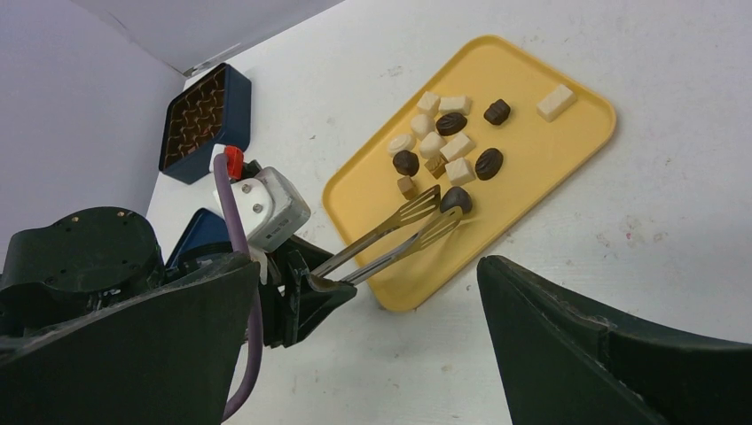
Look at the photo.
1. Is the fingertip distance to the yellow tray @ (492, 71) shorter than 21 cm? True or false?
False
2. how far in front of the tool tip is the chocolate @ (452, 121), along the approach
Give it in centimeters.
I'd say 28.9 cm.
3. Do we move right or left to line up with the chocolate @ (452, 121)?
Right.
